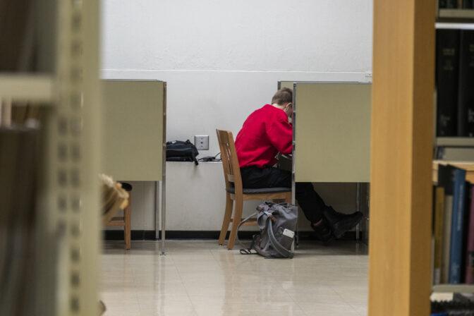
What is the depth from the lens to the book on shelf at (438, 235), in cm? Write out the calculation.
Edges: (440, 186), (436, 284)
Real size across the line of sight ≈ 26.3 cm
Size in the image = sqrt((440 - 436)^2 + (284 - 186)^2) = 98 px
Focal length ≈ 1540 px
Distance = focal length * real size / size in the image = 1540 * 26.3 / 98 = 413.3 cm
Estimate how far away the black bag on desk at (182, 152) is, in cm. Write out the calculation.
Edges: (165, 152), (198, 152)
Real size across the line of sight ≈ 26.4 cm
Size in the image = 198 - 165 = 33 px
Distance = focal length * real size / size in the image = 1540 * 26.4 / 33 = 1232.0 cm
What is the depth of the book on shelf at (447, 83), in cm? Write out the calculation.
Edges: (447, 29), (447, 136)
Real size across the line of sight ≈ 28.7 cm
Size in the image = 136 - 29 = 107 px
Distance = focal length * real size / size in the image = 1540 * 28.7 / 107 = 413.1 cm
